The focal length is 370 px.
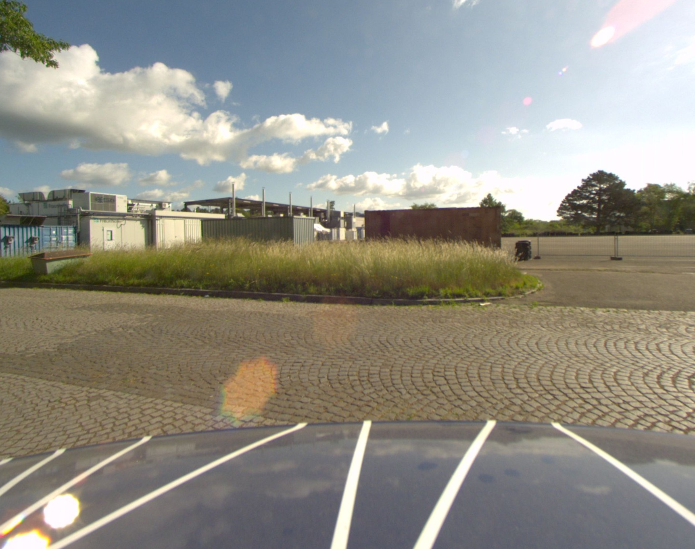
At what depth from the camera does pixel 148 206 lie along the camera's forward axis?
4401 centimetres

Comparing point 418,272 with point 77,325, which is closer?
point 77,325

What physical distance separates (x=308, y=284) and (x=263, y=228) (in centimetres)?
1022

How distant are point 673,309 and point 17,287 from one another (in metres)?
20.2

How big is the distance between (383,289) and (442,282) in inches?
59.9

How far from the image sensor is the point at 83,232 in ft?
108

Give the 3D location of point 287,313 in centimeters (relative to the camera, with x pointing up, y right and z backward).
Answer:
(-84, -132, -848)

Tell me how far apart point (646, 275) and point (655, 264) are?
4446 millimetres

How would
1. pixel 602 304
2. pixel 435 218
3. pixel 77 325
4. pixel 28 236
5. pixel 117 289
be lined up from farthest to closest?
pixel 28 236 → pixel 435 218 → pixel 117 289 → pixel 602 304 → pixel 77 325

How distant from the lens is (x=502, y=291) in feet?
30.7

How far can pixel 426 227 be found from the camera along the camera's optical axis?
1608 centimetres

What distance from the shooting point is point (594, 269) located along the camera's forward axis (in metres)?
14.4

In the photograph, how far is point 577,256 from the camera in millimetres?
20669

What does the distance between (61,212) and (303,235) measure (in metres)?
27.9

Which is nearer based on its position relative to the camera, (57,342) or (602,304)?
(57,342)

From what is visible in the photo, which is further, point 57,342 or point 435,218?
point 435,218

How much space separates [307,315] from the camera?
8.19 meters

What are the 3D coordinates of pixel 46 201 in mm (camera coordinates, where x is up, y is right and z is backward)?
(6951, -27998, -35484)

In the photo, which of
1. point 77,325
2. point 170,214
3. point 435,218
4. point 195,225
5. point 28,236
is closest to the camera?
point 77,325

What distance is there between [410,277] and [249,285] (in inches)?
184

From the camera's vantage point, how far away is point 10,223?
27.7 m

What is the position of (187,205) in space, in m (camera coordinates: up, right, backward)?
(10.52, -23.86, -55.92)

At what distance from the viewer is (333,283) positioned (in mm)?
10123
